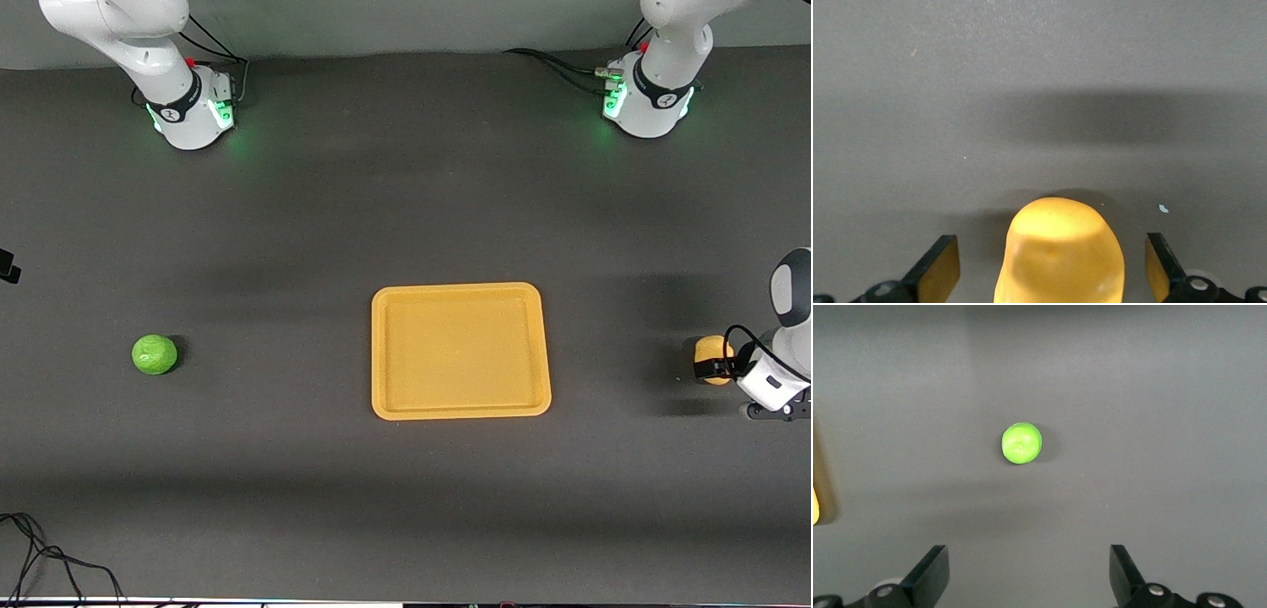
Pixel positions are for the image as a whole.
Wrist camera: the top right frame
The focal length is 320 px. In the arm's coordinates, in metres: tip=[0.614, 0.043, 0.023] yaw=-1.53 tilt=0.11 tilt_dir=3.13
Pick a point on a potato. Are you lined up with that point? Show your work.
Potato: at (1059, 264)
Where the gripper would land: (1053, 255)
Offset right in the image ~ 0.004 m
Offset up in the image ~ 0.005 m, after correcting for the viewing angle (in raw pixels, the point is below the landing spot)
Image right, in the arm's axes = (cos(yaw), sin(yaw)) = (cos(-1.53), sin(-1.53)) = (0.041, -0.999)
Image up, in the arm's axes = (-sin(yaw), cos(yaw)) = (0.999, 0.041)
Move = offset right * image right + offset up * image up = 0.004 * (0.041, -0.999) + 0.005 * (0.999, 0.041) = (0.005, -0.004) m
Target = tip + move = (0.614, 0.043) + (0.005, -0.004) = (0.619, 0.039) m
Distance to move = sqrt(0.005**2 + (-0.004)**2) = 0.006 m
Lined up (within 0.02 m)? 0.006 < 0.02, so yes
